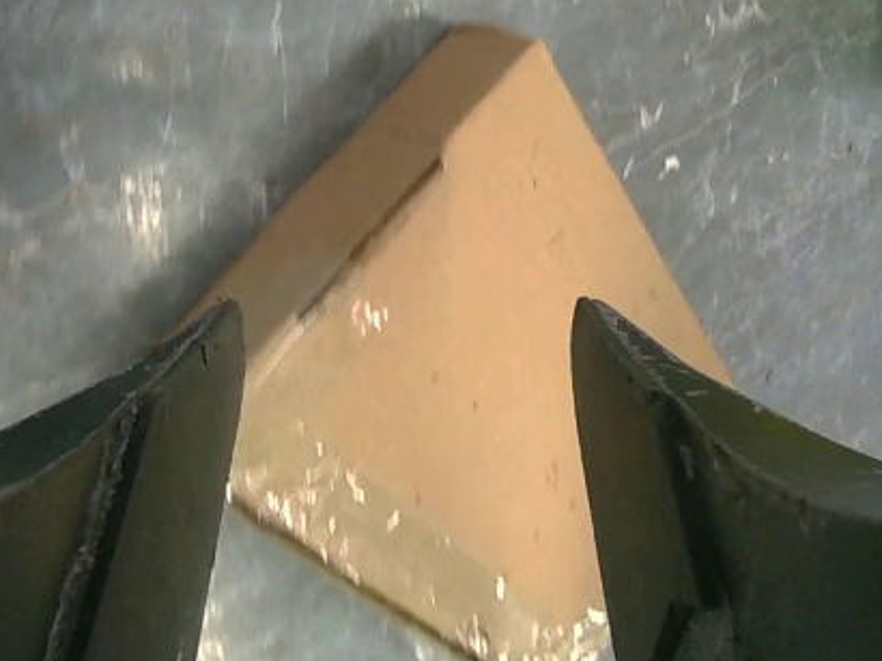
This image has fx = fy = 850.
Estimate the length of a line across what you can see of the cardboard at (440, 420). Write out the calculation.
True size ≈ 12.9 cm
Edges: (341, 572), (607, 164)
Size in the image = √((607 − 341)² + (572 − 164)²) = 487 px
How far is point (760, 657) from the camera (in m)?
0.069
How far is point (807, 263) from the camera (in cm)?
38.3
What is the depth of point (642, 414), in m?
0.103
